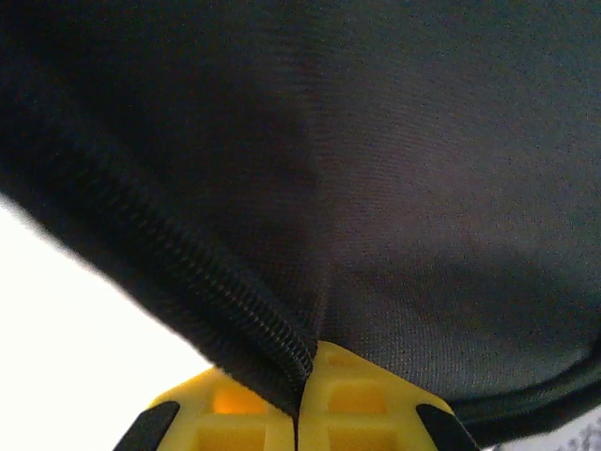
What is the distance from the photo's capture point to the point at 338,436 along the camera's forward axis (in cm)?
5.8

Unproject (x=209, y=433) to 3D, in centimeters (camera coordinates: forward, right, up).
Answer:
(5.9, -1.4, -3.3)

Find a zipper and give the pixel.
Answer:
[221,296]

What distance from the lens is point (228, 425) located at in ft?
0.193

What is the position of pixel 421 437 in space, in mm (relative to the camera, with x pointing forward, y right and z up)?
(55, 19, -31)

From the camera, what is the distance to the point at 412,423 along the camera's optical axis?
58 mm

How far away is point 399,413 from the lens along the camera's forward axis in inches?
2.39

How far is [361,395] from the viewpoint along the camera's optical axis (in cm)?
7.2

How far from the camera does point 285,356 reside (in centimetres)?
7.5

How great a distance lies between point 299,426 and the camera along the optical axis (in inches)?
2.28

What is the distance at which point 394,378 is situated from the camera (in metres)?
0.073
